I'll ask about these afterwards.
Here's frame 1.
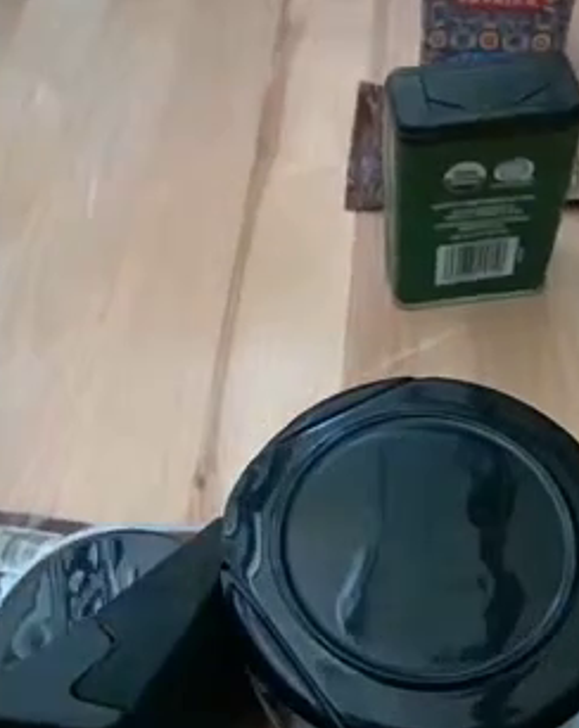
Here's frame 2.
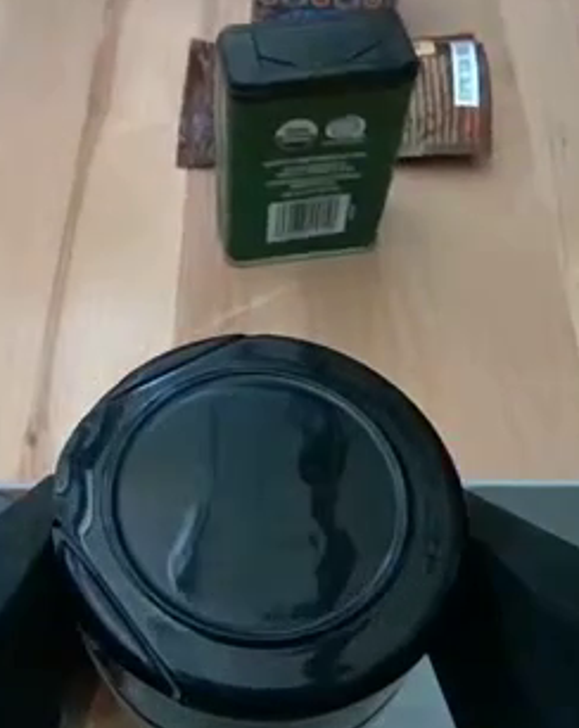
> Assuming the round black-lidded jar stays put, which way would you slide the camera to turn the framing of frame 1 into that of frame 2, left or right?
right
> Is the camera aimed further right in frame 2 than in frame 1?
yes
